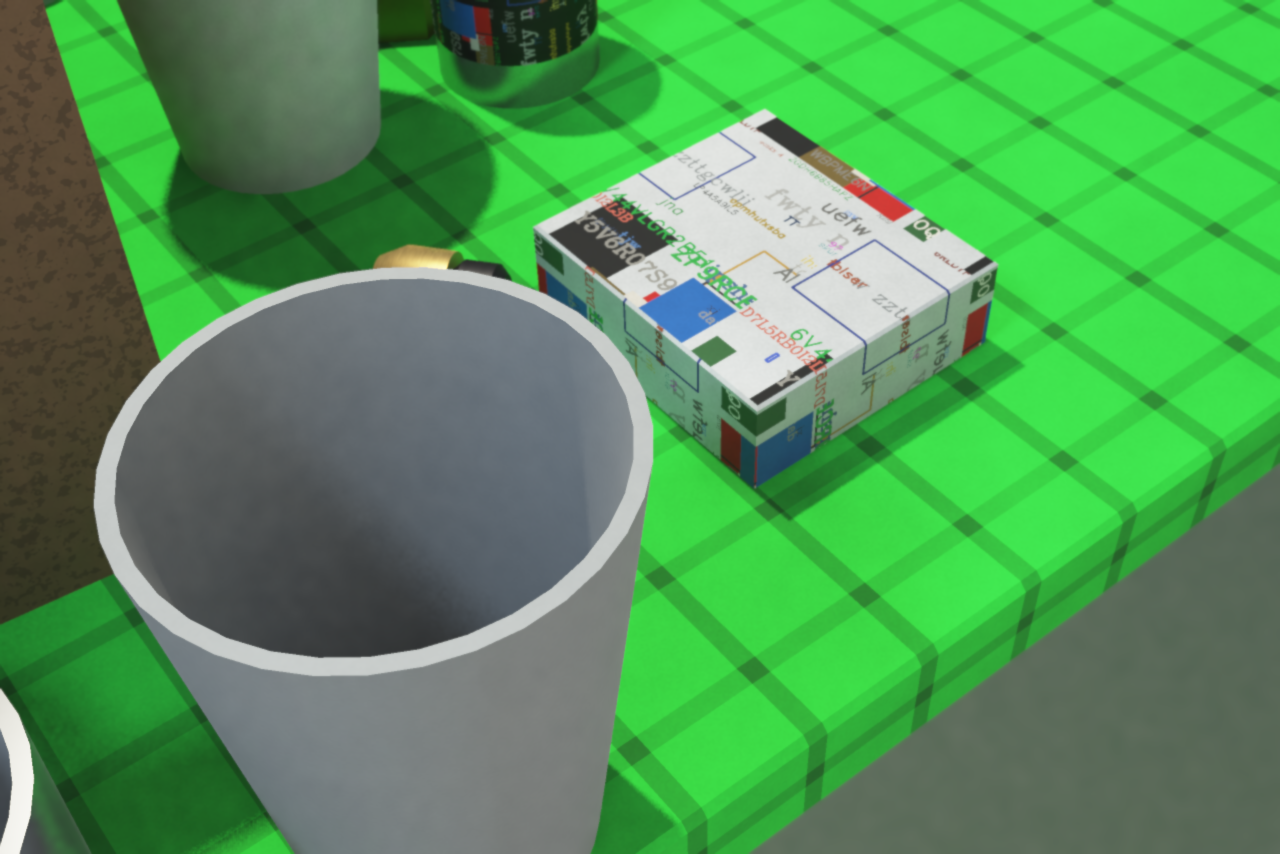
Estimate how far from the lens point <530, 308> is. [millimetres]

~272mm

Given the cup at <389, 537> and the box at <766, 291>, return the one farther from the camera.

the box

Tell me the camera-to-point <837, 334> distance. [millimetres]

~379mm

